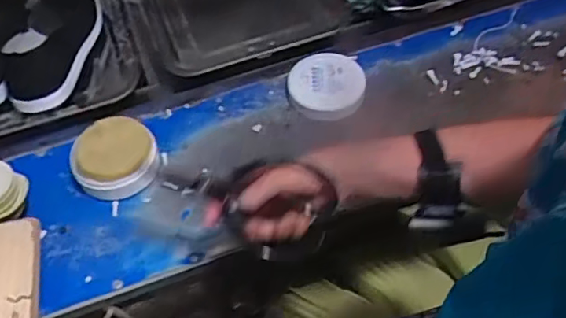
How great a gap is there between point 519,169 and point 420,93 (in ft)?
0.990

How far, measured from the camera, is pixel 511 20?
82.6 centimetres

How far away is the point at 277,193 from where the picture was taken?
506 millimetres

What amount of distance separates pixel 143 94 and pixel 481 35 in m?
0.490

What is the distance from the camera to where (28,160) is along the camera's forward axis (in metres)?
0.763

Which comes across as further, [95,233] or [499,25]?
[499,25]

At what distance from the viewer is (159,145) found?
740 millimetres

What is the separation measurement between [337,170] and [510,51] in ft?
1.368

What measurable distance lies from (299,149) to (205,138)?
0.407 ft

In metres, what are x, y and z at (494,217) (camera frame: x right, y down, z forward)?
(0.193, 0.053, 0.522)

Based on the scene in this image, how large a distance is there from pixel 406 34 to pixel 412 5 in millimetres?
50

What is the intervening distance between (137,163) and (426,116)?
15.26 inches

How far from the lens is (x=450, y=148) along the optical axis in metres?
0.508

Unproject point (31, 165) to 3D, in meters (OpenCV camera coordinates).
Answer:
(-0.334, 0.009, 0.762)

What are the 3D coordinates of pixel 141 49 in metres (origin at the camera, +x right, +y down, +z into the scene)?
(-0.196, -0.151, 0.792)

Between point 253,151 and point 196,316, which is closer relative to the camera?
point 253,151

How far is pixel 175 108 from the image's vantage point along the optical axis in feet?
2.598

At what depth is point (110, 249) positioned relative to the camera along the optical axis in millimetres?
660

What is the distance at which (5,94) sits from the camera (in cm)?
74.0

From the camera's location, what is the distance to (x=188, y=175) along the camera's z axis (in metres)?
0.726

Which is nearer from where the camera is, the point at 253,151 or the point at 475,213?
the point at 475,213

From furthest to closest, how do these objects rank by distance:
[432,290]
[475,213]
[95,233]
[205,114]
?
[432,290] > [205,114] > [95,233] > [475,213]

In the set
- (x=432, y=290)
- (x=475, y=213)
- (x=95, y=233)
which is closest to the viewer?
(x=475, y=213)
